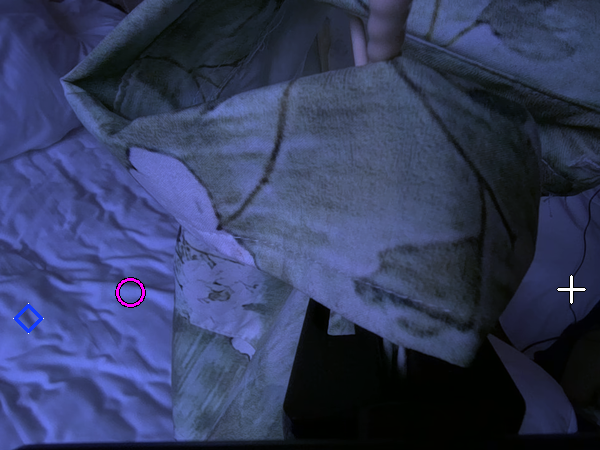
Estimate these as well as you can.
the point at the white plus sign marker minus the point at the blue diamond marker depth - 466 mm
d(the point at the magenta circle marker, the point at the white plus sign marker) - 1072 mm
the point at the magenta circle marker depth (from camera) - 619 mm
